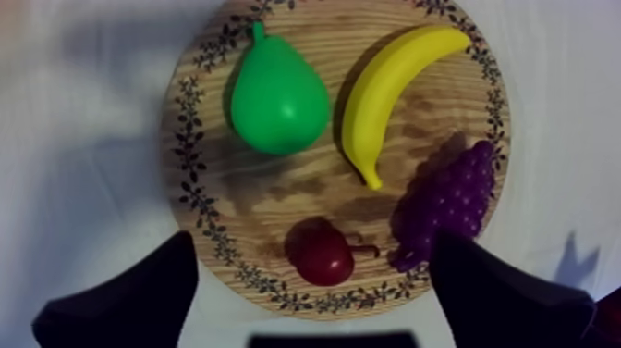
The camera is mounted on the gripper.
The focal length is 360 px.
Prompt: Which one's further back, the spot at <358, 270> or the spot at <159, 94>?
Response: spot at <358, 270>

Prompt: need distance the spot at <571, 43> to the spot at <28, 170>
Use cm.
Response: 63.5

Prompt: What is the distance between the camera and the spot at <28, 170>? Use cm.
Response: 25.2

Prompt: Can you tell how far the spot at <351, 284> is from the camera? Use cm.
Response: 33.6

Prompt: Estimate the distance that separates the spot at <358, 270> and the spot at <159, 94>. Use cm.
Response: 24.1

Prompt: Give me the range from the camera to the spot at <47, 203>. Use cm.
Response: 26.2

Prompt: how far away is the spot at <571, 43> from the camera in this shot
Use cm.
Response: 35.3

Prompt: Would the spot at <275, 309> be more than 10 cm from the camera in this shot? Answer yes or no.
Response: Yes.

